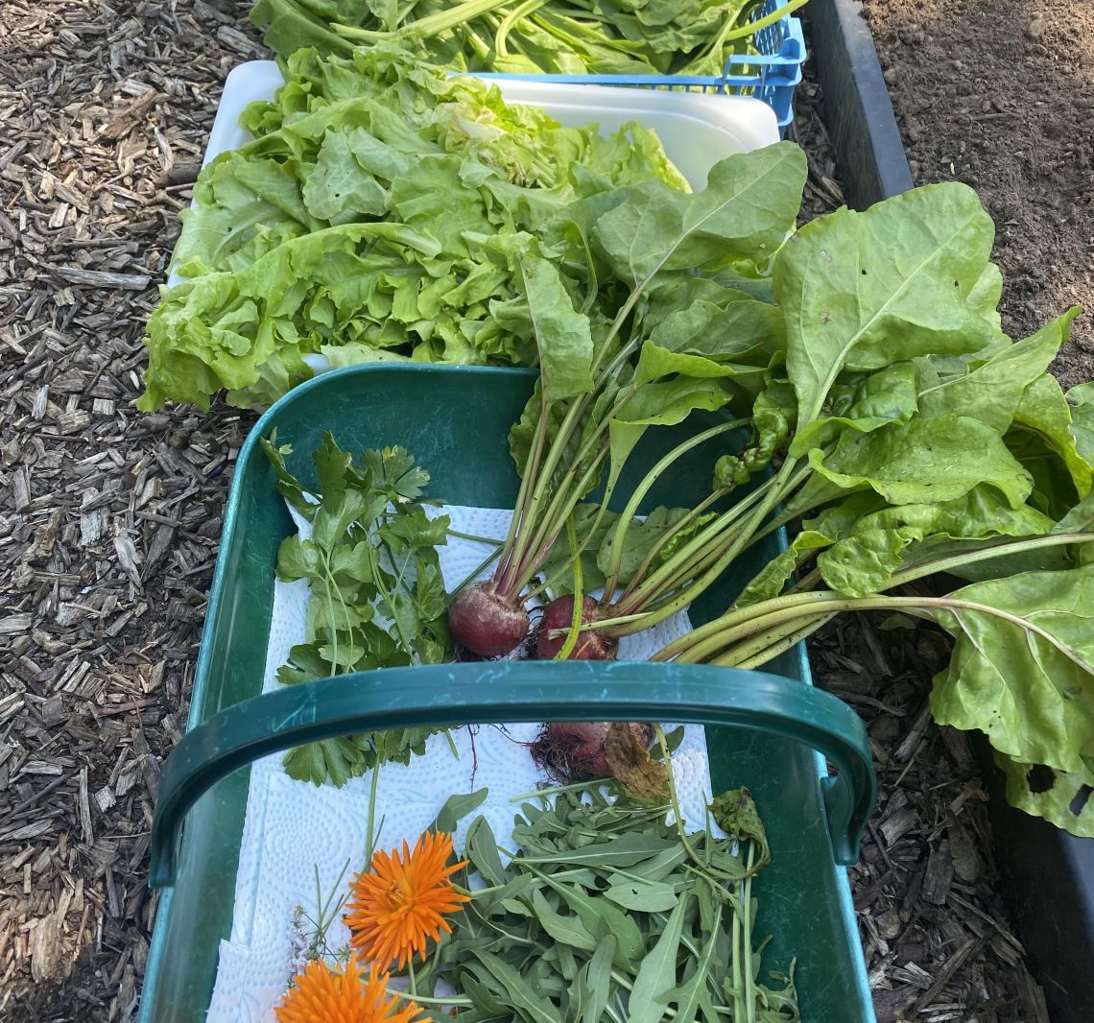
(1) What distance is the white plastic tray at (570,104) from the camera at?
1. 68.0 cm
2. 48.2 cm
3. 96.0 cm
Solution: 3
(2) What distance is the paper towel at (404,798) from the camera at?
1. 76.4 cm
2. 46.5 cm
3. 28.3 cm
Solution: 1
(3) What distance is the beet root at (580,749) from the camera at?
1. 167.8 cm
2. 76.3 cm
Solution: 2
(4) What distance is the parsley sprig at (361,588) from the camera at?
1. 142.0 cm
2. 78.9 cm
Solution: 2
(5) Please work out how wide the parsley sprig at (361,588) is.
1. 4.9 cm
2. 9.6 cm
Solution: 2
